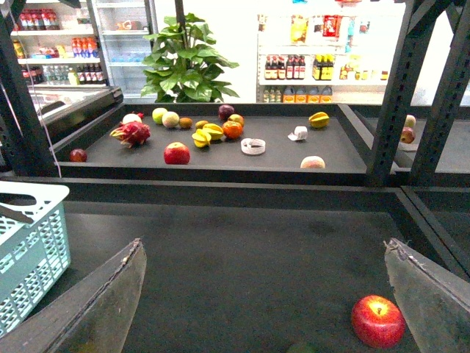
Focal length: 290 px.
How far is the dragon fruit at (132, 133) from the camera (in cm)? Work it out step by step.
Real size: about 13.7 cm
Opposite edges: (115, 137), (149, 131)
Size in the image = sqrt((149 - 115)^2 + (137 - 131)^2) = 35 px
Depth = focal length * real size / size in the image = 290 * 13.7 / 35 = 113.5 cm
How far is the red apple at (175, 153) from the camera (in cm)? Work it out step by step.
Real size: about 9.1 cm
Opposite edges: (164, 153), (189, 153)
Size in the image = 189 - 164 = 25 px
Depth = focal length * real size / size in the image = 290 * 9.1 / 25 = 105.6 cm
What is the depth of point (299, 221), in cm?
77.6
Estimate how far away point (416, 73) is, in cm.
65.9
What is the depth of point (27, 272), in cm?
51.4
